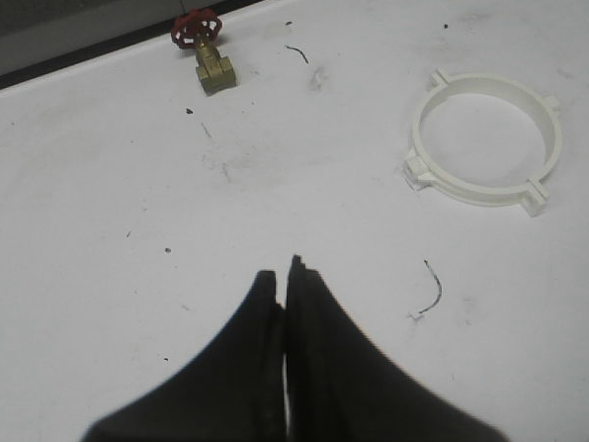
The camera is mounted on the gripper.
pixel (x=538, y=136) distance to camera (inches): 16
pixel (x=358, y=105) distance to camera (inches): 17
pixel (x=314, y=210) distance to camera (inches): 16
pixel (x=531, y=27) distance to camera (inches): 18
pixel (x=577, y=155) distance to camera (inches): 16
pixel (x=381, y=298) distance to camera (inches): 14
